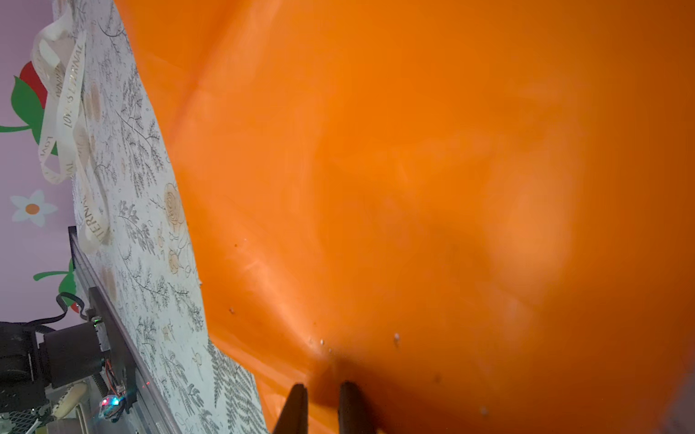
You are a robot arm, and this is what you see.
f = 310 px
1. does the point at (104, 371) sit further than 200 millimetres away from the lens
Answer yes or no.
Yes
2. does the point at (321, 0) sit further than 140 millimetres away from the lens
Answer yes or no.
No
3. does the point at (35, 255) sit further than 920 millimetres away from the lens
Answer yes or no.
No
4. does the point at (225, 365) sit further than 110 millimetres away from the lens
Answer yes or no.
Yes
